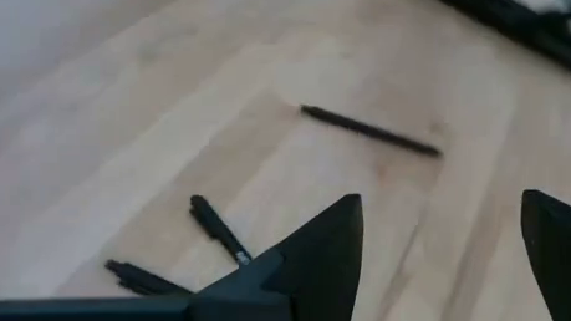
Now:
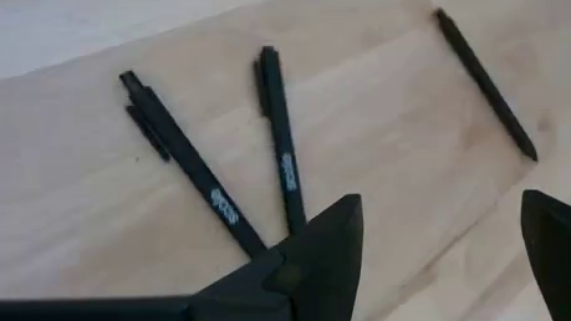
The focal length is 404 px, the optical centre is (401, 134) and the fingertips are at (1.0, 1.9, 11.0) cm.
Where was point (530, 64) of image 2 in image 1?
[395, 95]
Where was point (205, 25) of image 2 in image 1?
[147, 208]
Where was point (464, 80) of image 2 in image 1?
[350, 136]
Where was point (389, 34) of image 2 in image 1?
[277, 140]
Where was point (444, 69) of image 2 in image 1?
[330, 138]
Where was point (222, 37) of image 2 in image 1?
[161, 211]
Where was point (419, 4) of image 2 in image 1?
[288, 110]
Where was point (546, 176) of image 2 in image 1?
[459, 160]
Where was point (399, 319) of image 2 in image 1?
[397, 320]
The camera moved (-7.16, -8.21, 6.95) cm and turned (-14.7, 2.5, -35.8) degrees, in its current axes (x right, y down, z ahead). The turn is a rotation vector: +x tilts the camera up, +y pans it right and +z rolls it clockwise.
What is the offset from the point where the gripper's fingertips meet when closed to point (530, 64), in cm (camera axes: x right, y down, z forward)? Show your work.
In image 1: (395, 95)
Lens distortion: small
Without the rotation = (395, 95) rotated by (14.7, -2.5, 35.8) degrees = (436, -9)
Shift in x = 436 - 530 = -94 px
Pixels from centre = 436 - 401 = 35 px
Depth = (focal length * move right - pixels from centre * move ahead) / shift = (404 * (-7.16) - 35 * 6.95) / (-94) = (-2892.64 - 243.25) / (-94) = -3135.89 / (-94) = 33.4 cm
Right of the camera = (x - centre x) * depth / focal length = (530 - 401) * 33.4 / 404 = 10.7 cm
Down from the camera = (y - centre y) * depth / focal length = (64 - 134) * 33.4 / 404 = -5.8 cm
Offset = (right, down, depth) - fingertips = (10.7, -5.8, 33.4) - (1.0, 1.9, 11.0) = (9.7, -7.7, 22.4) cm
Between the fingers? no
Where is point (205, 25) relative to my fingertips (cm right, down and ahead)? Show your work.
In image 1: (147, 208)
Lens distortion: small
Without the rotation = (147, 208) rotated by (14.7, -2.5, 35.8) degrees = (150, -68)
Shift in y = -68 - 25 = -93 px
Pixels from centre = -68 - 134 = -202 px
Depth = (focal length * move down - pixels from centre * move ahead) / shift = (404 * (-8.21) - (-202) * 6.95) / (-93) = (-3316.84 - (-1403.9)) / (-93) = -1912.94 / (-93) = 20.6 cm
Right of the camera = (x - centre x) * depth / focal length = (205 - 401) * 20.6 / 404 = -10.0 cm
Down from the camera = (y - centre y) * depth / focal length = (25 - 134) * 20.6 / 404 = -5.6 cm
Offset = (right, down, depth) - fingertips = (-10.0, -5.6, 20.6) - (1.0, 1.9, 11.0) = (-11.0, -7.5, 9.6) cm
Between the fingers? no
